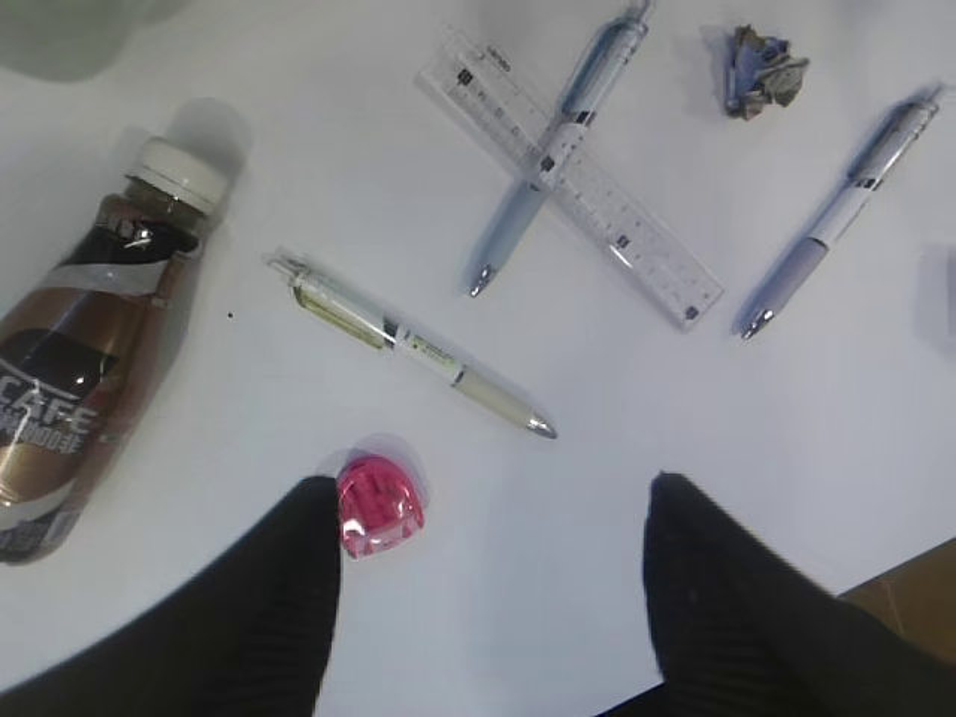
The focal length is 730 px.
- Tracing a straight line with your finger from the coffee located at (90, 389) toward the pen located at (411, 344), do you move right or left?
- right
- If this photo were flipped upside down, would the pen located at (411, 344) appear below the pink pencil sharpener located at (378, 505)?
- yes
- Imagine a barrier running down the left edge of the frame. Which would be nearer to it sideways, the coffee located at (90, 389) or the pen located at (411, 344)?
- the coffee
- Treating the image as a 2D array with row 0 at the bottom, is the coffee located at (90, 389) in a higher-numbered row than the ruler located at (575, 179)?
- no
